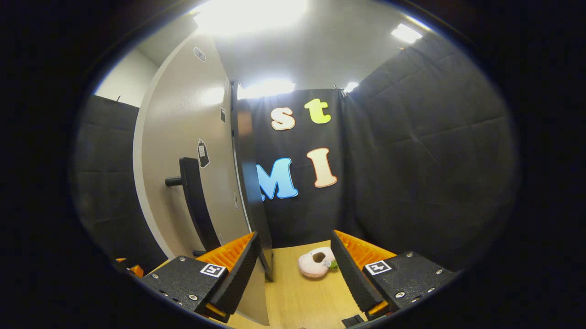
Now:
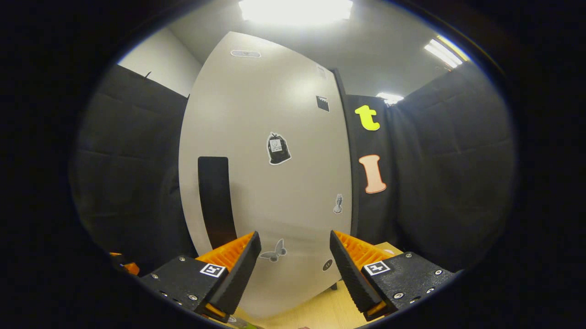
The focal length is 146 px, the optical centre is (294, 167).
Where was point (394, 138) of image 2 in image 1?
[347, 128]
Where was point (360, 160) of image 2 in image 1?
[308, 154]
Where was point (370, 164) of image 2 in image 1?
[319, 158]
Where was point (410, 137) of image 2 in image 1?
[362, 126]
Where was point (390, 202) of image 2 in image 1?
[344, 195]
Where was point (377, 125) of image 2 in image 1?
[328, 117]
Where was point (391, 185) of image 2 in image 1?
[343, 178]
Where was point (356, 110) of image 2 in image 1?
[305, 105]
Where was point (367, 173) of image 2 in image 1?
[315, 167]
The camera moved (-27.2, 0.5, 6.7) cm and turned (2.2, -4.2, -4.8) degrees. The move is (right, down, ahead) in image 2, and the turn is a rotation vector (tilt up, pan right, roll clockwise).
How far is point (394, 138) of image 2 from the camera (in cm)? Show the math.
Same point in image 1: (347, 128)
Lens distortion: too large to triangulate
Depth by eye ≈ 89.6 cm
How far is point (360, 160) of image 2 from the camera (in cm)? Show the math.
Same point in image 1: (308, 154)
Lens distortion: too large to triangulate
Depth by eye ≈ 89.0 cm
